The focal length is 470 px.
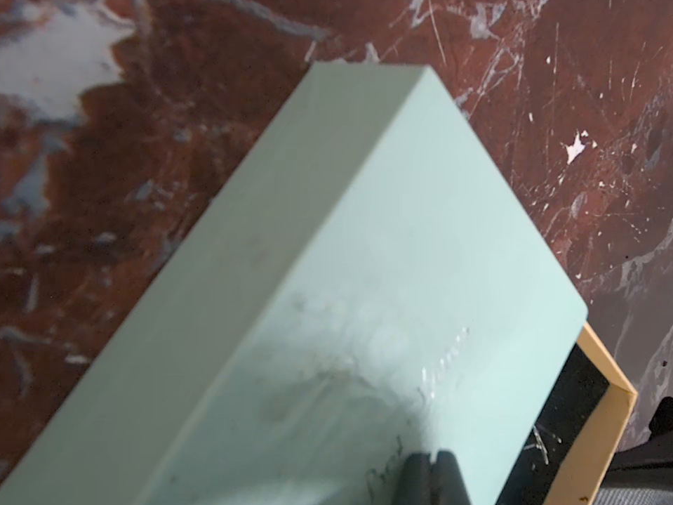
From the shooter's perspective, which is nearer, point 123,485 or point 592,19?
point 123,485

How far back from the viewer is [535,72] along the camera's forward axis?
14.0 cm

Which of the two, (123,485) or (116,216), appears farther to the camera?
(116,216)

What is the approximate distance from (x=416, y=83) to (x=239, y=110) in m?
0.04

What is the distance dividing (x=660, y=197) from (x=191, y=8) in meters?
0.24

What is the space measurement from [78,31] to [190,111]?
19 mm

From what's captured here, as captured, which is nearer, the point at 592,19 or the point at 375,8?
the point at 375,8

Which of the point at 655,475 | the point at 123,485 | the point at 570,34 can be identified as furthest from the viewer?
the point at 655,475

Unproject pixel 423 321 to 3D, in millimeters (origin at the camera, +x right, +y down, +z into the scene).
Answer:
(16, 12, 87)

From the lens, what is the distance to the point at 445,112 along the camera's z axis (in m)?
0.08

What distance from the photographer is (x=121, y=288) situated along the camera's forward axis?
0.309ft

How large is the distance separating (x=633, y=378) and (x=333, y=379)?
10.03 inches

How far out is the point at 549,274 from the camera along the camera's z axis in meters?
0.11

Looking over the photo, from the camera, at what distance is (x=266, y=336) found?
2.74 inches

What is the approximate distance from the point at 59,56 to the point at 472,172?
68 millimetres

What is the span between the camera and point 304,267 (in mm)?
70

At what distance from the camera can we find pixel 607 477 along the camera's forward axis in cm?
16.9

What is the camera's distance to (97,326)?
94 mm

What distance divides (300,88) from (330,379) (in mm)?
54

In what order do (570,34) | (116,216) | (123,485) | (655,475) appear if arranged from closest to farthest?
(123,485) < (116,216) < (570,34) < (655,475)

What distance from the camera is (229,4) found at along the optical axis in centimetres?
8.9

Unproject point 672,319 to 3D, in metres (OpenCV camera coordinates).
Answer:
(0.219, 0.042, 0.277)

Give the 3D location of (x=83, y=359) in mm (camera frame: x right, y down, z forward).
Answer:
(-43, 17, 95)
